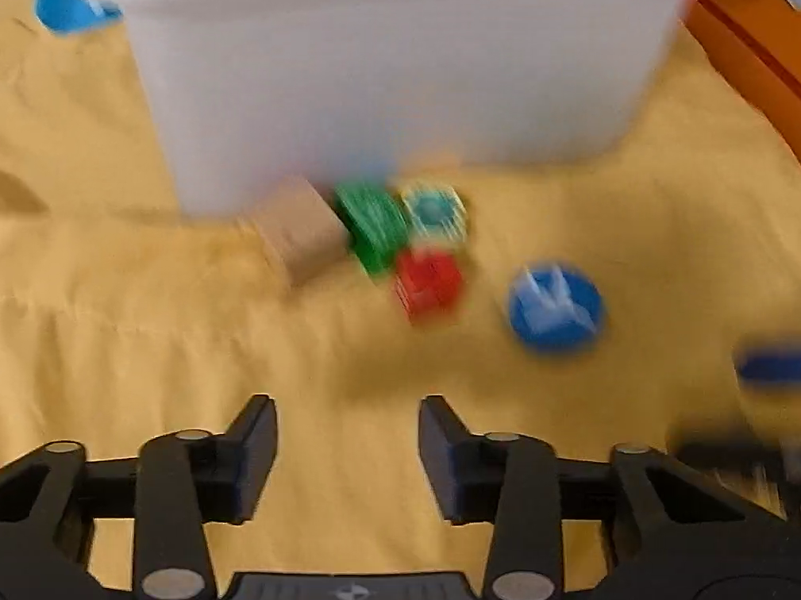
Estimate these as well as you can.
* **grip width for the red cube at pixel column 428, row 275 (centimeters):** 2.5
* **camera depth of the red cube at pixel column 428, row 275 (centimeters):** 21.8
